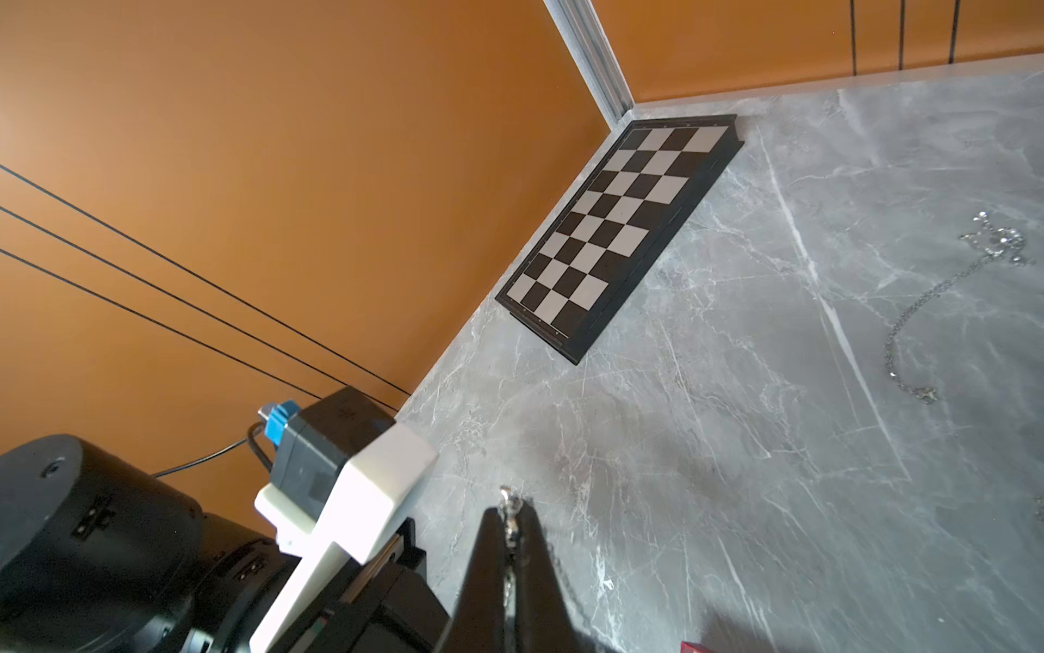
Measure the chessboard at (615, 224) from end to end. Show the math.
Physical size ≈ 31.6 cm
Edges: (534, 332), (697, 117)
Apparent size = sqrt((697 - 534)^2 + (332 - 117)^2) = 270 px
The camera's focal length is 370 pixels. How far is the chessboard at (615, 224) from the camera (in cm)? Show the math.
Distance from the camera = focal length * physical size / apparent size = 370 * 31.6 / 270 = 43.3 cm
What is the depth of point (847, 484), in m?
0.234
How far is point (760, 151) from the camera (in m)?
0.408
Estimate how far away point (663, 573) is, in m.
0.271
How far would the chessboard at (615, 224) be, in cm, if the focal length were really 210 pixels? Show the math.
Distance from the camera = focal length * physical size / apparent size = 210 * 31.6 / 270 = 24.6 cm
